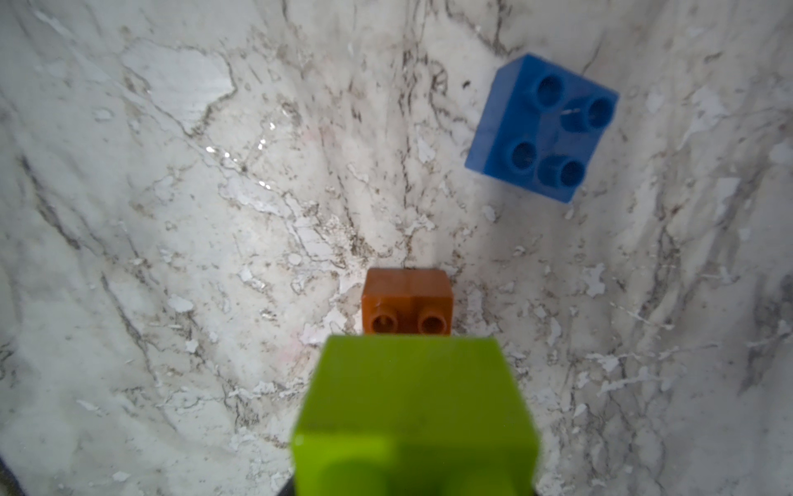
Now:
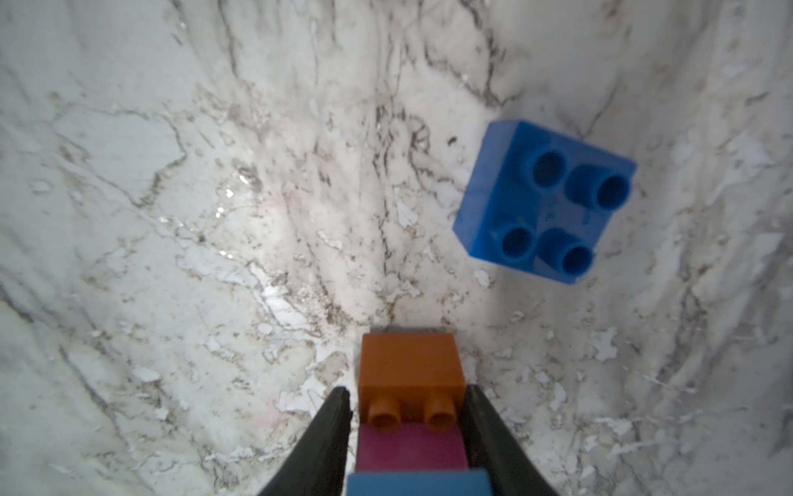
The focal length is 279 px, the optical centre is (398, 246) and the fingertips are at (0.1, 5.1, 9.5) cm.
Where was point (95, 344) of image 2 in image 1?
[136, 272]
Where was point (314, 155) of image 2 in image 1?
[348, 93]
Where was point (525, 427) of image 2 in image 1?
[525, 362]
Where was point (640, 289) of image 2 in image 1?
[624, 227]
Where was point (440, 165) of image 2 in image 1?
[456, 106]
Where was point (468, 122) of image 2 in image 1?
[480, 69]
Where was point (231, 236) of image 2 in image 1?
[270, 167]
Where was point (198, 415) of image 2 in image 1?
[225, 347]
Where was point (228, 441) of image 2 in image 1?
[252, 376]
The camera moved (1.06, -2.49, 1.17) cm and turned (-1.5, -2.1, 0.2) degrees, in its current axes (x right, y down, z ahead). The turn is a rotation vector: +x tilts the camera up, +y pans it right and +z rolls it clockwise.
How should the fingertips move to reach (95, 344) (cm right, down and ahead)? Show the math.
Same point in image 1: (136, 272)
Lens distortion: small
With the camera's turn undone = (136, 272) rotated by (1.5, 2.1, -0.2) degrees = (155, 265)
Parallax in y = 265 − 344 = -79 px
Pixels from centre = 265 − 246 = 19 px
Depth = (focal length × move down − pixels from centre × move ahead) / parallax = (279 × (-2.49) − 19 × 1.17) / (-79) = (-694.71 − 22.23) / (-79) = -716.94 / (-79) = 9.1 cm
Right of the camera ≈ -9.9 cm
Down from the camera ≈ 3.0 cm
Offset = (right, down, depth) − fingertips = (-9.9, 3.0, 9.1) − (0.1, 5.1, 9.5) = (-10.0, -2.1, -0.4) cm
Between the fingers? no
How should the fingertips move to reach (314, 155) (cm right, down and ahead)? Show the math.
Same point in image 1: (348, 93)
Lens distortion: small, but non-square pixels can throw off triangulation
Depth by eye ≈ 7.8 cm
Right of the camera ≈ -2.4 cm
Down from the camera ≈ -2.4 cm
Offset = (right, down, depth) − fingertips = (-2.4, -2.4, 7.8) − (0.1, 5.1, 9.5) = (-2.5, -7.5, -1.7) cm
Between the fingers? no
